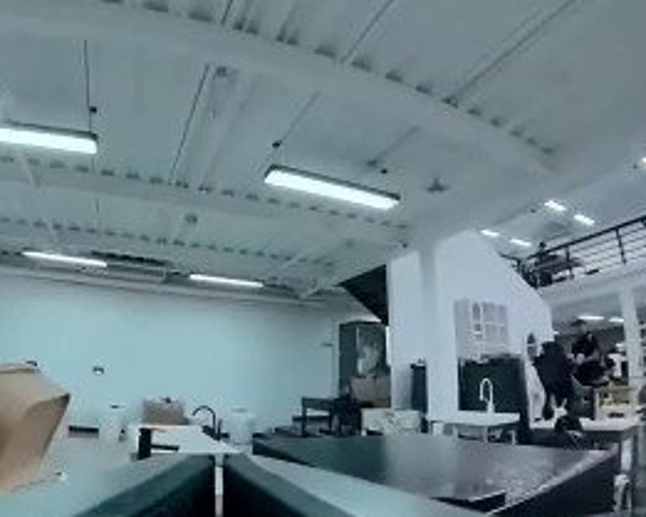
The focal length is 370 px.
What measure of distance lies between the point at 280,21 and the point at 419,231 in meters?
2.997

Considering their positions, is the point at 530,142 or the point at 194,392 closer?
the point at 530,142

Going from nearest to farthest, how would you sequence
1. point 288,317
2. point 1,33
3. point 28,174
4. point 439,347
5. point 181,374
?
point 1,33 → point 28,174 → point 439,347 → point 181,374 → point 288,317

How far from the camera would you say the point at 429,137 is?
2.944 meters

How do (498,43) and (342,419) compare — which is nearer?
(498,43)

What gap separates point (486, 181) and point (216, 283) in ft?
11.327

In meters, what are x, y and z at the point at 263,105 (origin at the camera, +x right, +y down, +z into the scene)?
(-0.375, -1.060, 2.481)

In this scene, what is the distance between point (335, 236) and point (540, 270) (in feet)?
11.183

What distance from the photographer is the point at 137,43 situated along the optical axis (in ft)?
5.303

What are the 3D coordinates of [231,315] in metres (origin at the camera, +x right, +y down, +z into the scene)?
(-1.210, 0.770, 4.910)

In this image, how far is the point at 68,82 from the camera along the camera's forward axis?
1.963 metres

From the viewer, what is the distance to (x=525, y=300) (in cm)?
586.1

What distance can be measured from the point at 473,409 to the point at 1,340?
560.1 centimetres

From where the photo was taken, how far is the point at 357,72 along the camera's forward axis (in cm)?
219.5

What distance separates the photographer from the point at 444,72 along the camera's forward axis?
7.499 ft

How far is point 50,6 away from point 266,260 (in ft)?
12.734

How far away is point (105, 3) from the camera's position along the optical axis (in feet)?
4.931

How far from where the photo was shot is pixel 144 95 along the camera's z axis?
7.299ft

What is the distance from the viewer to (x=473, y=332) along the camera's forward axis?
5.023m

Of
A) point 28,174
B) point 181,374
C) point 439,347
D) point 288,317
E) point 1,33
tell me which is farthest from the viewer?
point 288,317

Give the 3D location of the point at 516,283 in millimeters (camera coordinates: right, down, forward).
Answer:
(2951, 355, 5719)

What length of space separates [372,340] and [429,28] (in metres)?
4.099

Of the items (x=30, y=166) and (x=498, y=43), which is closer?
(x=498, y=43)
